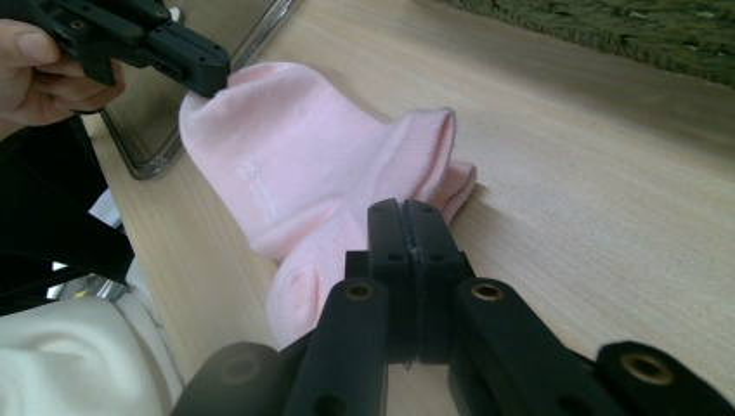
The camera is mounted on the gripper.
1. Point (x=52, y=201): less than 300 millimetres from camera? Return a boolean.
false
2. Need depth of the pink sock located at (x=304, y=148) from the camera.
about 182 millimetres
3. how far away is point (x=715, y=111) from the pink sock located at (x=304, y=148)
about 154 millimetres
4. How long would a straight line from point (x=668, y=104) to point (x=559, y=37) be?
about 49 millimetres
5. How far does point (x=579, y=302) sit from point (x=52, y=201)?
about 515 millimetres
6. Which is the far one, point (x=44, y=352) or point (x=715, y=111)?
point (x=44, y=352)
